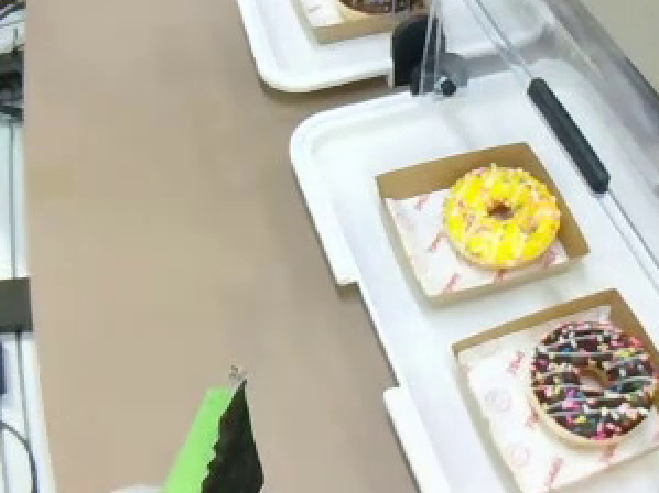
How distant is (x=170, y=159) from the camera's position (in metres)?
0.73

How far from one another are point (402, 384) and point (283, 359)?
0.323ft

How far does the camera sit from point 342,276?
61.6 cm

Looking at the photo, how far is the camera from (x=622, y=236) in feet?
1.98

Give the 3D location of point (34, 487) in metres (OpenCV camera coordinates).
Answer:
(-0.284, 0.231, 0.705)

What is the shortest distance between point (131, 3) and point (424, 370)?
22.10 inches

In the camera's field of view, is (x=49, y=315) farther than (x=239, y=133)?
No

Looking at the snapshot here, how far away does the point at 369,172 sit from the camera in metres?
0.69

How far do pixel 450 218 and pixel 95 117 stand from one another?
37.1cm

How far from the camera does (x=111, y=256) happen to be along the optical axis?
67.4 centimetres

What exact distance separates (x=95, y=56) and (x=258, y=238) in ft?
1.04

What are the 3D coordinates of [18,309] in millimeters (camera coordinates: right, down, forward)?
(-329, 70, 803)

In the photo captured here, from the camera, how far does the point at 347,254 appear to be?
629 millimetres

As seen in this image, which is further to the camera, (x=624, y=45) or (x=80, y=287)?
(x=624, y=45)

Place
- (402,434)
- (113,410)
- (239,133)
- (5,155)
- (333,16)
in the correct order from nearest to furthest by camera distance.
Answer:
(402,434) → (113,410) → (239,133) → (333,16) → (5,155)

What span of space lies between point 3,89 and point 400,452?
74.7cm

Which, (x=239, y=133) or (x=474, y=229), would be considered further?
(x=239, y=133)

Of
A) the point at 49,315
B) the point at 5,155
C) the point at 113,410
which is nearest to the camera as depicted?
the point at 113,410

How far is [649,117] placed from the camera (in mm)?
687

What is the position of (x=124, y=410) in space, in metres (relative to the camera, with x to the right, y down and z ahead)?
(-0.158, 0.126, 0.591)

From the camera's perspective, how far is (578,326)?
1.844ft

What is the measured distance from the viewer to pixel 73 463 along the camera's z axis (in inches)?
22.37

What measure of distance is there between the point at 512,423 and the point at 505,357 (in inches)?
1.96
